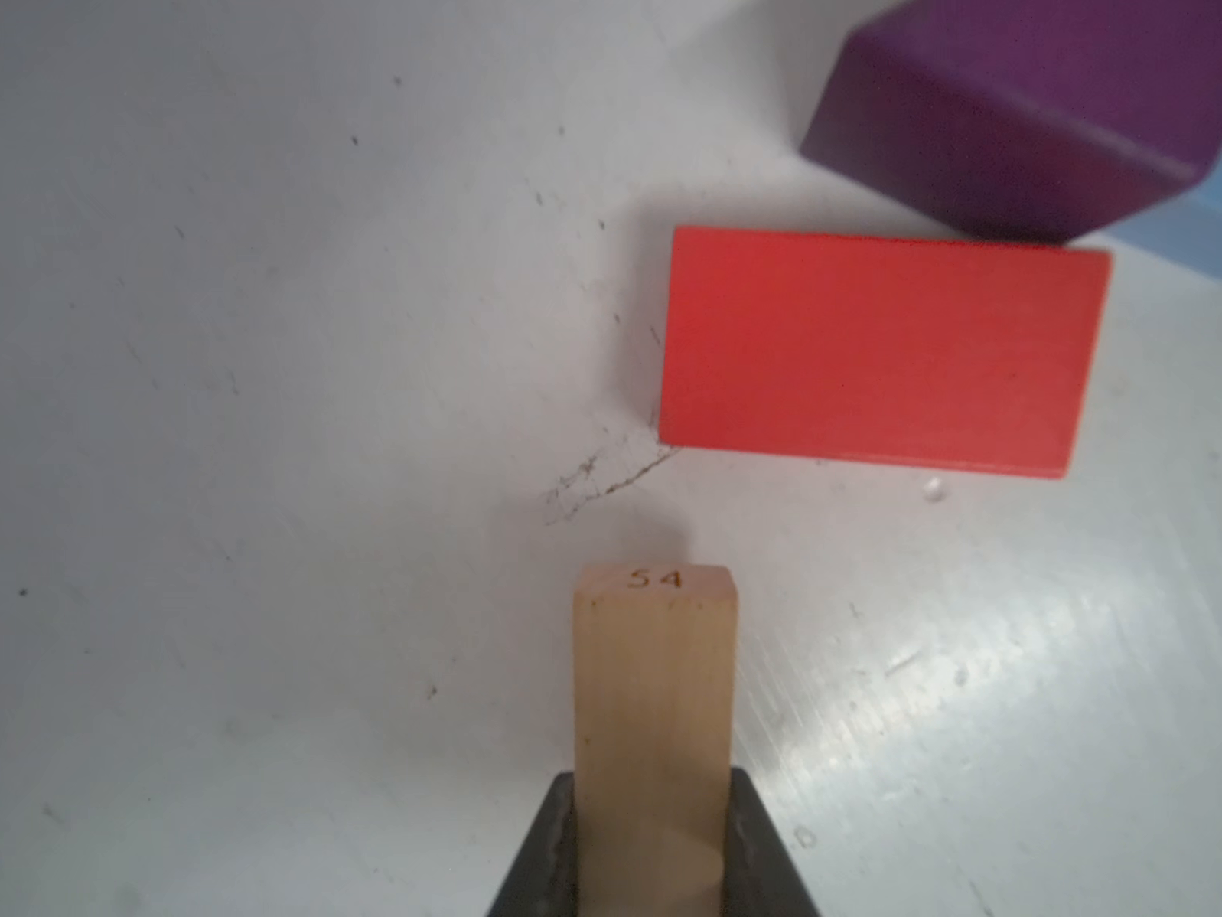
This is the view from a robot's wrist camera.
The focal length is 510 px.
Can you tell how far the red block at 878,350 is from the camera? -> The z-distance from the camera to the red block at 878,350 is 7.3 centimetres.
